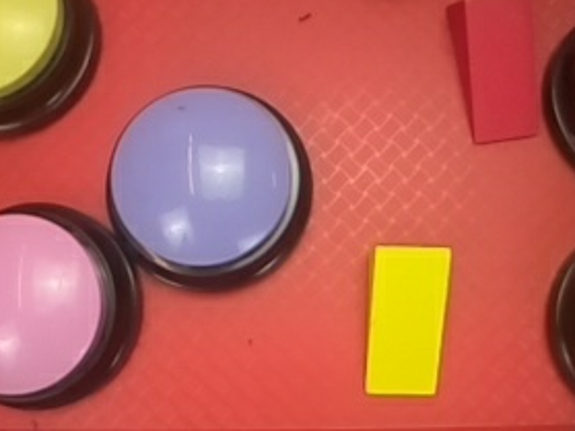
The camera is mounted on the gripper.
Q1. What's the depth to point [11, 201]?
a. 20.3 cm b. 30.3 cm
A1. b.

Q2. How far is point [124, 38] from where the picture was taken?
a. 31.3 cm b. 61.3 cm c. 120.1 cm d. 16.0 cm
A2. a.

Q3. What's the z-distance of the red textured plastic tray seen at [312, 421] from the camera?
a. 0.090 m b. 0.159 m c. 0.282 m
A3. c.

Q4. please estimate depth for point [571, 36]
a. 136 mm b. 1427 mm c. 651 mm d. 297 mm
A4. d.

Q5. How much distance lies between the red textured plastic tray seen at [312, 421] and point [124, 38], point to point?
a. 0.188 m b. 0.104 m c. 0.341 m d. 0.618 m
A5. a.

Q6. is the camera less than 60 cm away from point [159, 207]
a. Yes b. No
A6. a.

